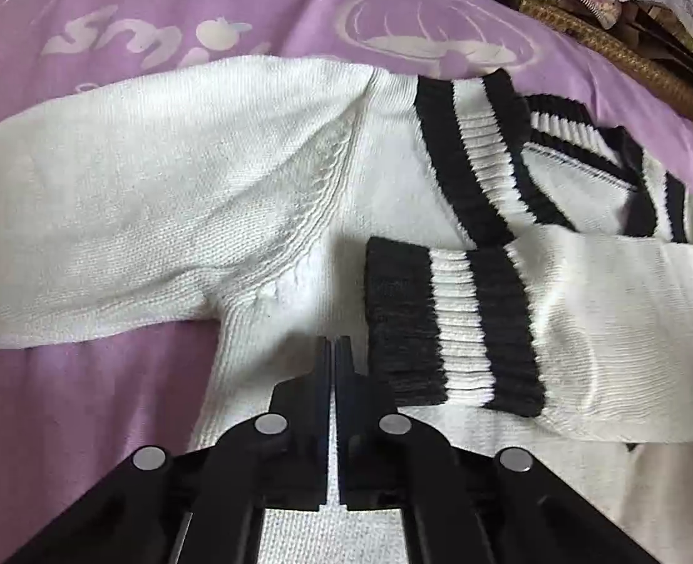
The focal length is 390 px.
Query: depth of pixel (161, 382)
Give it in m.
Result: Roughly 0.113 m.
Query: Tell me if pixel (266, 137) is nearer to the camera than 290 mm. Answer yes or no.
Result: Yes.
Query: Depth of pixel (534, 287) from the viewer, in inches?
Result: Roughly 5.7 in.
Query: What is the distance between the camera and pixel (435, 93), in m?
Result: Roughly 0.204 m.
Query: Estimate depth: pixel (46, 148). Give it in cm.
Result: Roughly 13.5 cm.
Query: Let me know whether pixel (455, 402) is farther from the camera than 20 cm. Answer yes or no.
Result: No.
